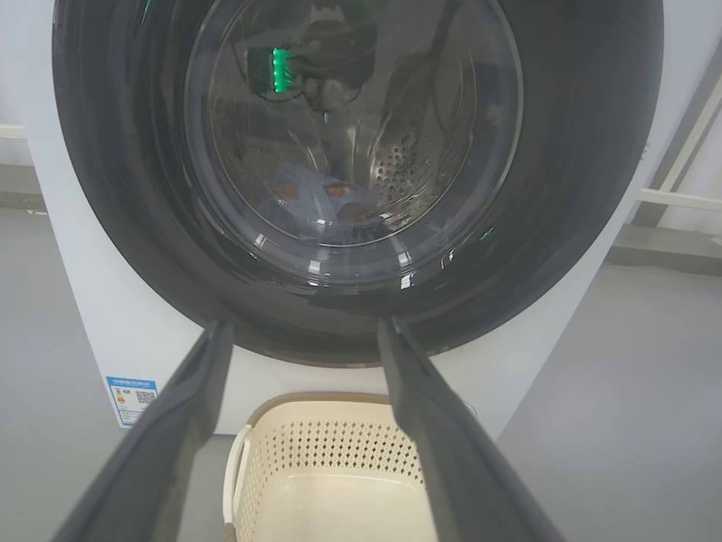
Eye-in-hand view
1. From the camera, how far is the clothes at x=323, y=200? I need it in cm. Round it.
Roughly 38 centimeters from the viewpoint.
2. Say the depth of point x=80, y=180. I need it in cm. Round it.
About 30 centimeters from the camera.
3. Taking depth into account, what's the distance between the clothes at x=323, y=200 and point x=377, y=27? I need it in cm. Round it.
About 16 centimeters, straight-line.
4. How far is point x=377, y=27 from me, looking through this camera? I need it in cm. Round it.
Close to 30 centimeters.
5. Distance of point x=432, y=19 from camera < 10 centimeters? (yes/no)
No.
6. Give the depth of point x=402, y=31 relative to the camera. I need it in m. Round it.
0.31 meters, roughly.
